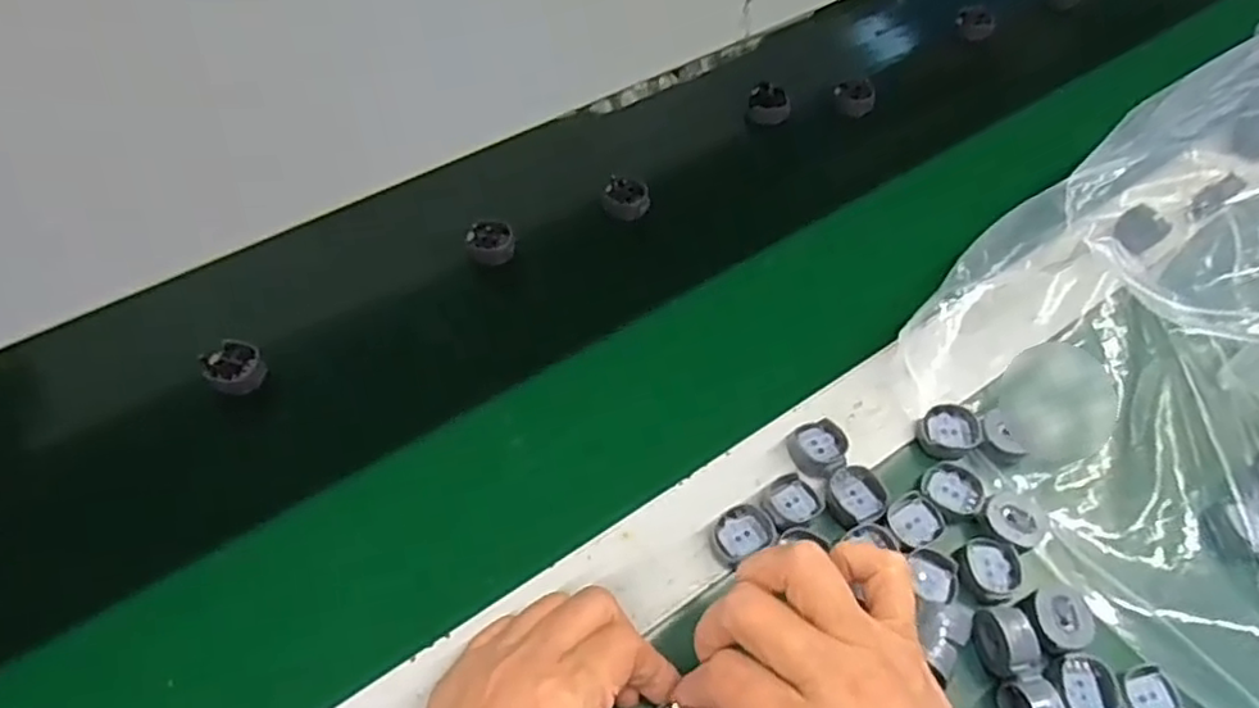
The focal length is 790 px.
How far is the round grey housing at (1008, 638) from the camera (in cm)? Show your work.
Opposite edges: (1006, 606), (1006, 678)
Physical size ~ 3.1 cm
Apparent size = 678 - 606 = 72 px
Distance from the camera = focal length * physical size / apparent size = 790 * 3.1 / 72 = 34.0 cm
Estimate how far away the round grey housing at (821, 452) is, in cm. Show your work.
Opposite edges: (786, 446), (848, 446)
Physical size ~ 3.1 cm
Apparent size = 848 - 786 = 62 px
Distance from the camera = focal length * physical size / apparent size = 790 * 3.1 / 62 = 39.5 cm
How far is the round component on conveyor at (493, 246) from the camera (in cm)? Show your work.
Opposite edges: (464, 243), (516, 243)
Physical size ~ 3.0 cm
Apparent size = 516 - 464 = 52 px
Distance from the camera = focal length * physical size / apparent size = 790 * 3.0 / 52 = 45.6 cm
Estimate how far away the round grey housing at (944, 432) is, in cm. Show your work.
Opposite edges: (915, 432), (981, 432)
Physical size ~ 3.4 cm
Apparent size = 981 - 915 = 66 px
Distance from the camera = focal length * physical size / apparent size = 790 * 3.4 / 66 = 40.7 cm
